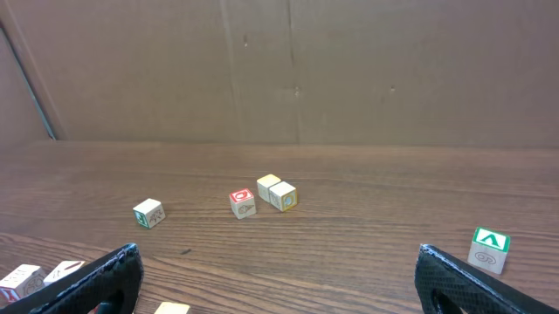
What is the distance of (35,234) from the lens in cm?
44.3

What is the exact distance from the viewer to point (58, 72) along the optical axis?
82.1 centimetres

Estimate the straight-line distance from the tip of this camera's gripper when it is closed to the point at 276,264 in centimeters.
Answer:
26.1

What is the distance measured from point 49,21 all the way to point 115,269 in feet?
3.13

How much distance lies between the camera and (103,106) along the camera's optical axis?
81.4 centimetres

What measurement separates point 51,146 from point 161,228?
0.66m

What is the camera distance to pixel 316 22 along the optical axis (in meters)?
0.54

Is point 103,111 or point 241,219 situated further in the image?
point 103,111

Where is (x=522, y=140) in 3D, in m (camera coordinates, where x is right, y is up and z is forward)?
(0.459, 0.028, 0.524)

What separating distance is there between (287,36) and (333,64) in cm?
10.8

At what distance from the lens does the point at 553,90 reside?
0.48m

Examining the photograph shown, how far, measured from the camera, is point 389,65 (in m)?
0.54

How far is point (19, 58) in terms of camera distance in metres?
0.85

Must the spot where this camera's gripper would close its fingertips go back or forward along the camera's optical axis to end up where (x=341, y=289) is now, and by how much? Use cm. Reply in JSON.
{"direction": "forward", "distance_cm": 20.2}

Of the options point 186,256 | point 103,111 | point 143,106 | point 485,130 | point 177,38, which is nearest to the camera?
point 186,256

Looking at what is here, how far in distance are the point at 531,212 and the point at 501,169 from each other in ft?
0.39

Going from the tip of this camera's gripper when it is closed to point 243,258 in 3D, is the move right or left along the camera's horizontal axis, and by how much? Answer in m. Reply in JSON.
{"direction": "left", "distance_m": 0.042}

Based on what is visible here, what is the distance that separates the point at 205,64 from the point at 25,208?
1.479 ft

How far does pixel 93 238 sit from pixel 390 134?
0.57 metres

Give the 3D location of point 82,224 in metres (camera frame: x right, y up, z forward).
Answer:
(-0.315, -0.111, 0.455)

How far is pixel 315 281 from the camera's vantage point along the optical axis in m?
0.31

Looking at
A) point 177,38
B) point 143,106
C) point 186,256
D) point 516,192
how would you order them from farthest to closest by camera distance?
point 143,106, point 177,38, point 516,192, point 186,256

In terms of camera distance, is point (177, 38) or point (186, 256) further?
point (177, 38)

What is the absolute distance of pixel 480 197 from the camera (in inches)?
16.07

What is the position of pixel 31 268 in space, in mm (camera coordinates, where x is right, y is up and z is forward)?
(-288, -132, 331)

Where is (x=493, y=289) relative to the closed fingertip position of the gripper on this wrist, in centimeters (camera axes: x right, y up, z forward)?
(4.9, 0.5, -3.1)
